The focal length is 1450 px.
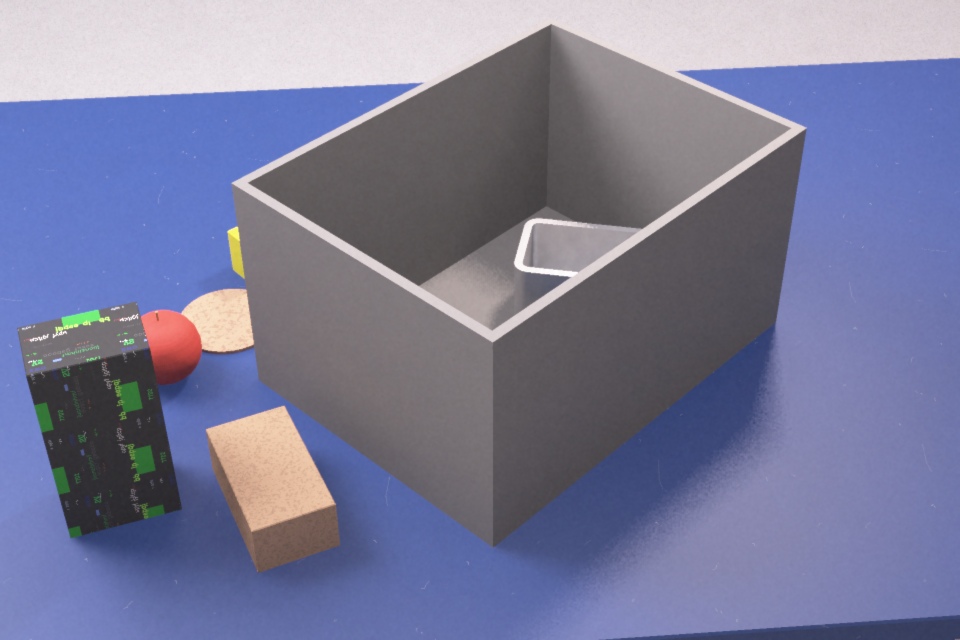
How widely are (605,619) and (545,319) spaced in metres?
0.242

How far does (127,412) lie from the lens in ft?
3.731

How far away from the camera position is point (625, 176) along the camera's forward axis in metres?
1.448

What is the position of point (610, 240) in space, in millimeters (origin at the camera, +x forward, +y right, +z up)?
(1403, 126, 77)

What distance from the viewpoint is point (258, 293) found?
4.156ft

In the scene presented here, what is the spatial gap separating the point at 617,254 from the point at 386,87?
709 millimetres

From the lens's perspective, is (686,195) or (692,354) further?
(686,195)

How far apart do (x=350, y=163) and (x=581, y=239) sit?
0.823 feet

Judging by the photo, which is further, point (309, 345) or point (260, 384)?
point (260, 384)

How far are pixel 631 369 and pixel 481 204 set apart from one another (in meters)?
0.316

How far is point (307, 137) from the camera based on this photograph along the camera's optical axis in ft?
5.491

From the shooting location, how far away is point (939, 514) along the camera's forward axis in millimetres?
1211

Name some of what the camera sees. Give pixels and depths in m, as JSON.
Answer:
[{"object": "coaster", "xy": [222, 321], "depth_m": 1.408}]

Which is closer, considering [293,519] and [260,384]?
[293,519]

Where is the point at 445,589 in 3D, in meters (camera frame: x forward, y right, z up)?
(1.152, -0.027, -0.214)

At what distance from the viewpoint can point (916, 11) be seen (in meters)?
3.800

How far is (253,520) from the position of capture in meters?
1.144

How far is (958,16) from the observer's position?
3777 millimetres
